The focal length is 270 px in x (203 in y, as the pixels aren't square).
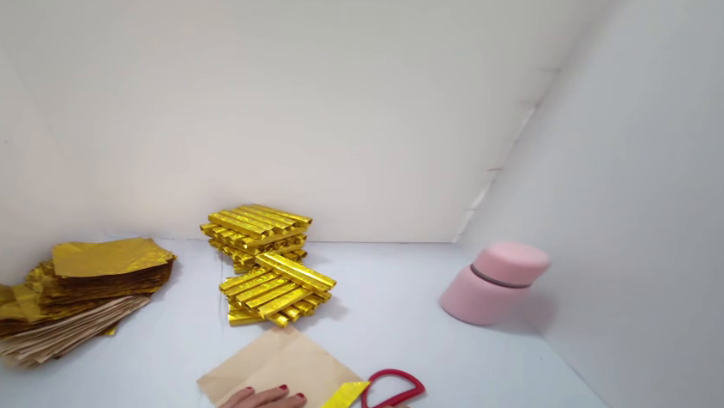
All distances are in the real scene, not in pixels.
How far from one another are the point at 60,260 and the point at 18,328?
14.5 cm

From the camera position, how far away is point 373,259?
1.889 feet

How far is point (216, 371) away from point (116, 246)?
363mm

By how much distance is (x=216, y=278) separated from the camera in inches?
16.50

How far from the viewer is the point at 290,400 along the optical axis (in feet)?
0.82

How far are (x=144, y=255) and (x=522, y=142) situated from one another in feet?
2.30

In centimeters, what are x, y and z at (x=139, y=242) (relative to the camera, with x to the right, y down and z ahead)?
(-44.1, 9.7, 43.1)

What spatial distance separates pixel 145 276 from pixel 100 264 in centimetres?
7.6

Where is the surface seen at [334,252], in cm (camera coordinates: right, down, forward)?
(-5.3, 13.5, 57.6)

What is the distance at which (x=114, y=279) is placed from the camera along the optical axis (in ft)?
1.00

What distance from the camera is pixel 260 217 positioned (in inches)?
18.22

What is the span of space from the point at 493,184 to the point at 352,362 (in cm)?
49.4

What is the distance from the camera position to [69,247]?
321 millimetres

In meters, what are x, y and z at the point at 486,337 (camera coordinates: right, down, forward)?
(0.171, 0.254, 0.438)

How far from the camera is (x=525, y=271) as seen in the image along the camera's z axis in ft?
1.38

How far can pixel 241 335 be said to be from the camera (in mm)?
325

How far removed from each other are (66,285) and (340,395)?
43.5cm

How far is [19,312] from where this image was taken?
0.664 feet
